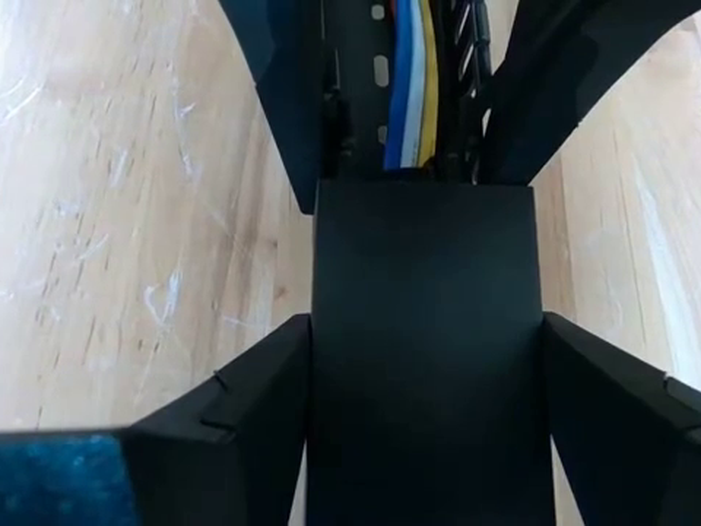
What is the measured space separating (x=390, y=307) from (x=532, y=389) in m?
0.034

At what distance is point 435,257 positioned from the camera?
0.334 ft

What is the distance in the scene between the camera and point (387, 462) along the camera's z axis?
9.1cm

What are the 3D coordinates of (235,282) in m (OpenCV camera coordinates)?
(-0.037, 0.007, 0.160)

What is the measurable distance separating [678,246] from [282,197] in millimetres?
147

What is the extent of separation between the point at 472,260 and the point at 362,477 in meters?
0.049

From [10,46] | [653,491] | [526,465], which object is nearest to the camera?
[653,491]

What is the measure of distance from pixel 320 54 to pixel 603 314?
12.9cm

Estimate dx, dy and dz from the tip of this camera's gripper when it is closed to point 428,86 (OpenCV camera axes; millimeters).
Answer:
(2, -64, 13)

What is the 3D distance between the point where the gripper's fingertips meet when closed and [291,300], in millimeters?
63

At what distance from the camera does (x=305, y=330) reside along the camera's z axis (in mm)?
96

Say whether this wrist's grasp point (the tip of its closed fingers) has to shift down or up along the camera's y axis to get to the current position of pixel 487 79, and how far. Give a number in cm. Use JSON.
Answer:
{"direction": "up", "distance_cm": 6.3}

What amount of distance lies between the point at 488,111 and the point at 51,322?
0.144 metres

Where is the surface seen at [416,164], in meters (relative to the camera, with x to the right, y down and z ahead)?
(0.017, -0.024, 0.118)

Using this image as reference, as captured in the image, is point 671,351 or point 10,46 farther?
point 10,46

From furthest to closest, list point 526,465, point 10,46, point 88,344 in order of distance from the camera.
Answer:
1. point 10,46
2. point 88,344
3. point 526,465

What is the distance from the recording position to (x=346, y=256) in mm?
103

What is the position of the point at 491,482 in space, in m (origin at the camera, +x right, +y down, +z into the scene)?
(0.027, 0.043, 0.090)

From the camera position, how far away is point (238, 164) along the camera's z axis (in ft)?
0.571

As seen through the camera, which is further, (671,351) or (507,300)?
(671,351)

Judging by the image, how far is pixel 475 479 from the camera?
3.56 inches

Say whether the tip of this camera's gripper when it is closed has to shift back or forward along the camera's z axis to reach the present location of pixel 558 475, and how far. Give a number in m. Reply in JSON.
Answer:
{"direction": "forward", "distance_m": 0.032}

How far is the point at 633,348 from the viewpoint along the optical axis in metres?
0.156

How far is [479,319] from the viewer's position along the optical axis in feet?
0.321

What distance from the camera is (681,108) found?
0.620ft

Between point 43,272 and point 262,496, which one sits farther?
point 43,272

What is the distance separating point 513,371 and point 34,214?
16.1 centimetres
